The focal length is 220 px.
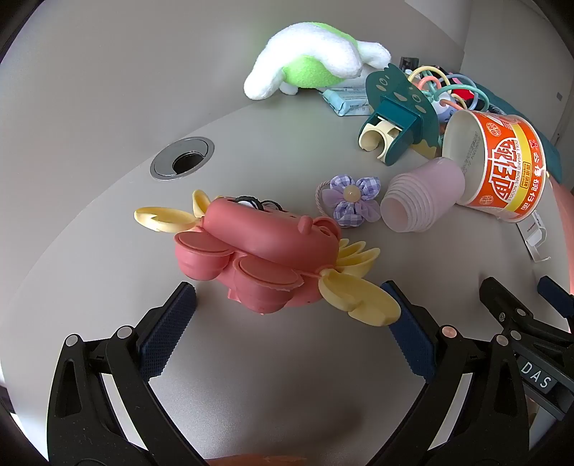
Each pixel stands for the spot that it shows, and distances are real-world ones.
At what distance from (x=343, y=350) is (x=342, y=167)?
0.13 m

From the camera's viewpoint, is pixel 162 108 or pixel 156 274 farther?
pixel 162 108

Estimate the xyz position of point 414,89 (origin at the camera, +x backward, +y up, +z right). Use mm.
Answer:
(-116, 100, 91)

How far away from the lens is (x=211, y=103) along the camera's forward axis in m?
0.20

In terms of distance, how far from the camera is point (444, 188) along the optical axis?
0.361 feet

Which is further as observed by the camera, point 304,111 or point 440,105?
point 304,111

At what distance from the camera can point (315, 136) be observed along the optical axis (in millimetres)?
197

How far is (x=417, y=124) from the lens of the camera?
0.14 m

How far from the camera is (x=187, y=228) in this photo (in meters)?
0.09

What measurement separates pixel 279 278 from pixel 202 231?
3.8 centimetres

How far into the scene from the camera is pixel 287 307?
110 millimetres

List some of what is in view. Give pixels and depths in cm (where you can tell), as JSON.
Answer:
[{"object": "green-and-white plush", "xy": [312, 61], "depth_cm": 16.0}, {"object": "red crab toy", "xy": [258, 251], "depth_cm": 7.9}, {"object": "purple fabric flower", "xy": [349, 205], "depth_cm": 12.8}, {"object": "teal plastic toy", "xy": [398, 115], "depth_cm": 14.2}, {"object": "metal cable grommet", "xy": [182, 157]}, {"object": "blue packet", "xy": [347, 102], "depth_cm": 20.3}]

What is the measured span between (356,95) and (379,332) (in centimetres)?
23.7

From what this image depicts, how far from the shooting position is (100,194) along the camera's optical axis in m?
0.16

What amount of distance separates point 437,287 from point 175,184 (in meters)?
0.21

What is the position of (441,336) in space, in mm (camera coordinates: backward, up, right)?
(-62, -40, 58)

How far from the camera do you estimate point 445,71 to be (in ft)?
1.49

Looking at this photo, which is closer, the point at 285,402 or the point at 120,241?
the point at 285,402
